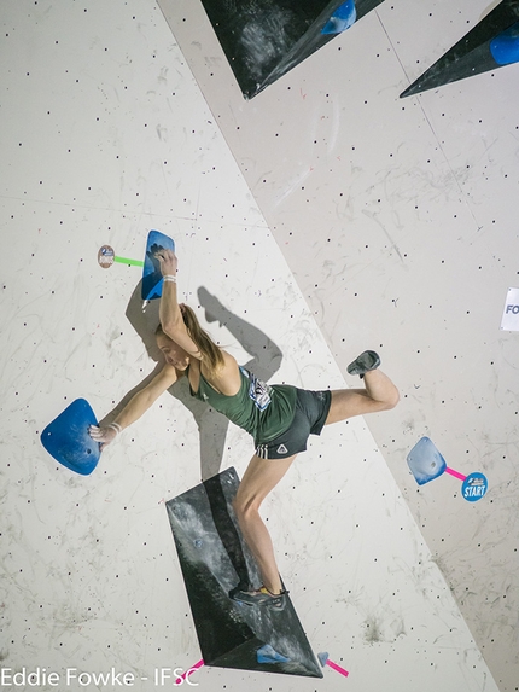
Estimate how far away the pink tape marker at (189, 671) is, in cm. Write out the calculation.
Edges: (175, 683), (203, 661)
Physical span parallel to the image plane ~ 13.1 cm
Span in the image = sqrt((203 - 175)**2 + (683 - 661)**2) = 36 px
Focal length ~ 750 px
Depth = focal length * physical span / span in the image = 750 * 13.1 / 36 = 272.9 cm
